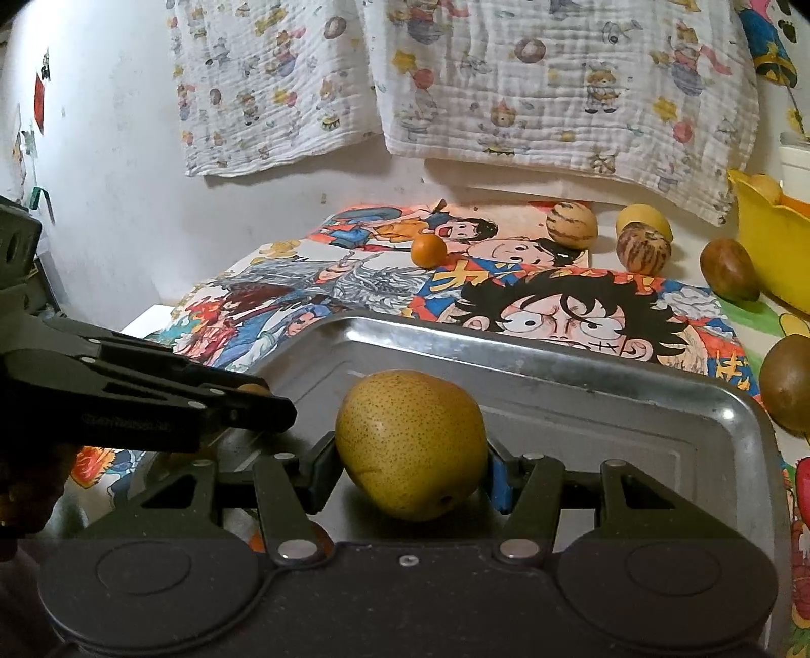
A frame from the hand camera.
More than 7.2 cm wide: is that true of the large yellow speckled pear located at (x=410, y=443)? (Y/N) N
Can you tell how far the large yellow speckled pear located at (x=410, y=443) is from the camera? 11.0 cm
